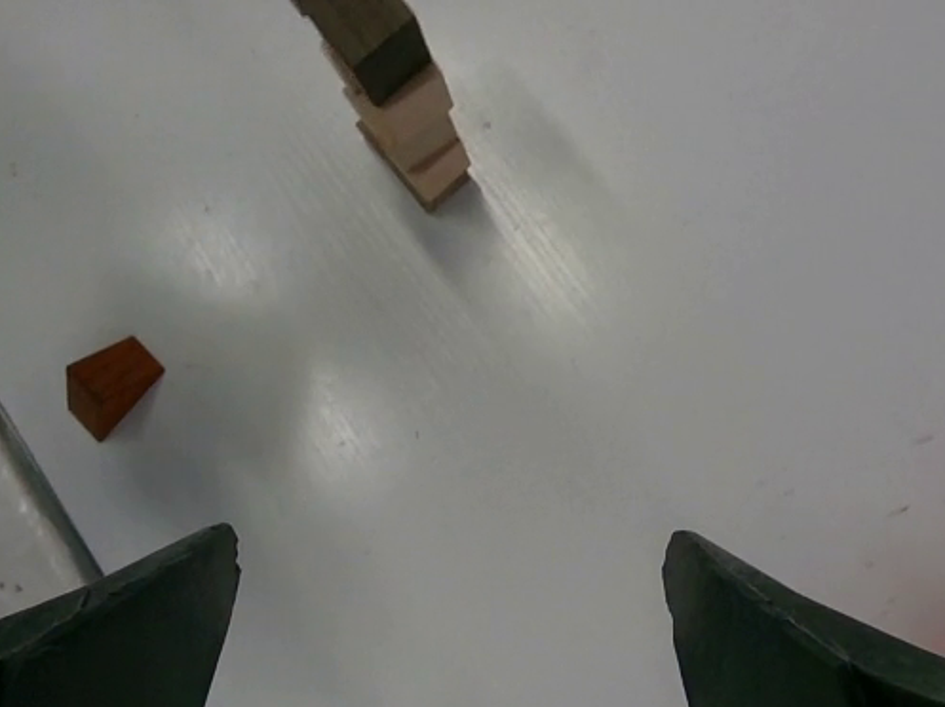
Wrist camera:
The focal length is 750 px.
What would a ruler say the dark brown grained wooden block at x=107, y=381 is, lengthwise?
~53 millimetres.
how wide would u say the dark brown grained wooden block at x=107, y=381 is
~35 millimetres.
